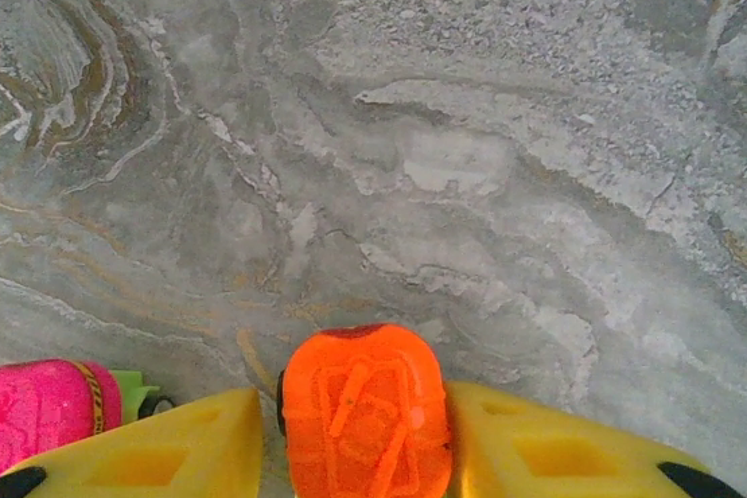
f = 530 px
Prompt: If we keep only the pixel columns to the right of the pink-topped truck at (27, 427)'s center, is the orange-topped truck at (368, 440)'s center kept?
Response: Yes

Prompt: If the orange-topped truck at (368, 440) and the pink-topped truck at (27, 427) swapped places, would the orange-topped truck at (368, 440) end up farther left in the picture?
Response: Yes

